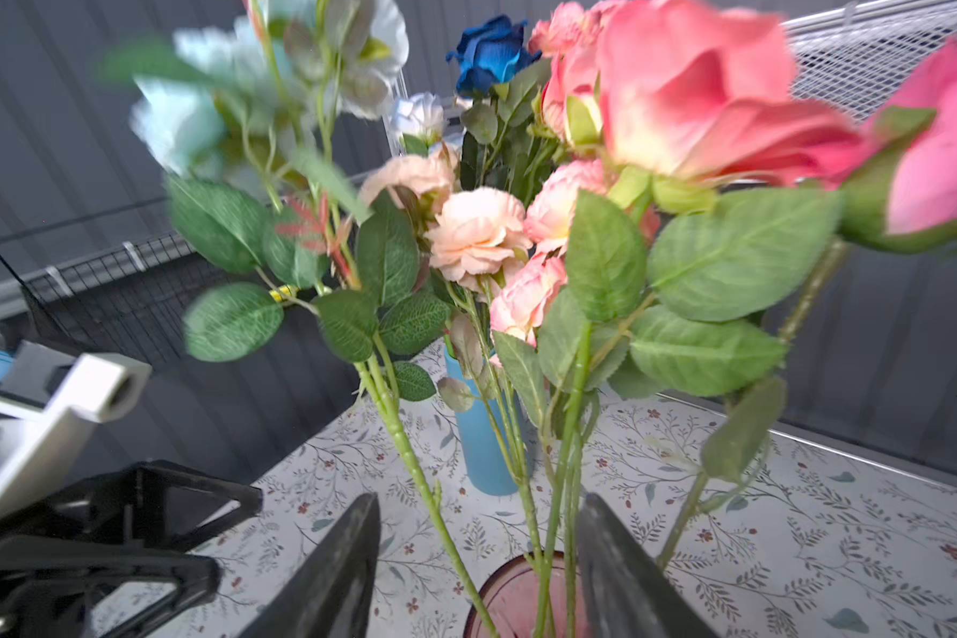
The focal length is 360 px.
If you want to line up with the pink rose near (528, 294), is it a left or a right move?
right
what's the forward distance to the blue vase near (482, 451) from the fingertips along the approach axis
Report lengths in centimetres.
27.6 centimetres
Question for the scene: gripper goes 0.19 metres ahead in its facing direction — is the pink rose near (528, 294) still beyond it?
no
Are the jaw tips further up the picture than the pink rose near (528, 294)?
no
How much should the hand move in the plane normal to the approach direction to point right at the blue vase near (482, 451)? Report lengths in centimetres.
right 0.8 centimetres and down 27.7 centimetres
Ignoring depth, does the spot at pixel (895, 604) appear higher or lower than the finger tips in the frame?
lower
